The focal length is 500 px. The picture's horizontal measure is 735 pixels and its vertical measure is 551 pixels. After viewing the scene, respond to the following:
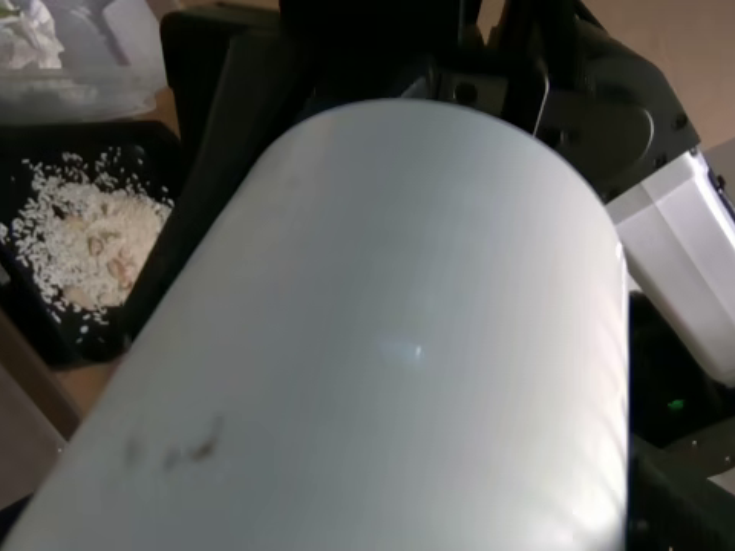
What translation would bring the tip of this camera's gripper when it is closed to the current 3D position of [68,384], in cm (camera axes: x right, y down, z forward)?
(-22.3, 4.7, 27.5)

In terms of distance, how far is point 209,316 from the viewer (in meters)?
0.069

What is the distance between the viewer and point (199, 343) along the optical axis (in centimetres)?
6.6

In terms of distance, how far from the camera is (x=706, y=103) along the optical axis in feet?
2.541

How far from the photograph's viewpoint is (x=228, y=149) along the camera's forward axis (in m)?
0.101

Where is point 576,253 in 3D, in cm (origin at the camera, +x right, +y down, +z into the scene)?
(3.6, -0.4, 8.4)

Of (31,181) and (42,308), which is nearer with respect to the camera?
(42,308)

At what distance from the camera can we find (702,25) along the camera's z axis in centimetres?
72.7

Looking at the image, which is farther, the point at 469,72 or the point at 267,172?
the point at 469,72

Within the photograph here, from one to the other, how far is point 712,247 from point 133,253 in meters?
0.466

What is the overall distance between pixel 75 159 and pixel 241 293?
0.484 meters

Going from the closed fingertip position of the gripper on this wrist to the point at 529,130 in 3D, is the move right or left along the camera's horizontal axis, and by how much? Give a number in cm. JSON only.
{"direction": "right", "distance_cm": 4.0}

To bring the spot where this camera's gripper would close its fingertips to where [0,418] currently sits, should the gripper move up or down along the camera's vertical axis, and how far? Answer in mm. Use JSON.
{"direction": "down", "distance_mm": 59}

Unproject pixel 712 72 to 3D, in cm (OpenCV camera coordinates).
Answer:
(54.0, -31.7, 75.7)

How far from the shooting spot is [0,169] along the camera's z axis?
394 mm

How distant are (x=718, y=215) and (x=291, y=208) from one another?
22.2 centimetres

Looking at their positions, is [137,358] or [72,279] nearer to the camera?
[137,358]

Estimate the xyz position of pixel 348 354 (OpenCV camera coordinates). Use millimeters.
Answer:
(-2, 10, 60)

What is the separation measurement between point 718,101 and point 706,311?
28.08 inches

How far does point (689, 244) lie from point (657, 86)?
84mm

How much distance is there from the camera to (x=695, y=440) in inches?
11.78

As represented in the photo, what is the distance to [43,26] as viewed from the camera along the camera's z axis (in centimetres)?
45.2

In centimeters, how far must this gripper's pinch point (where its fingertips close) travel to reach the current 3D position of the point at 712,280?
22.8

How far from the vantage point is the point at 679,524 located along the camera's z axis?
68mm

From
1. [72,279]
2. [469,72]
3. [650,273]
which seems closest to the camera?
[469,72]

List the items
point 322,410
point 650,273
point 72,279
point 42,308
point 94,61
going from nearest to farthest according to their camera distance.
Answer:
point 322,410 → point 650,273 → point 42,308 → point 72,279 → point 94,61

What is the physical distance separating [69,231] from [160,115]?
249 millimetres
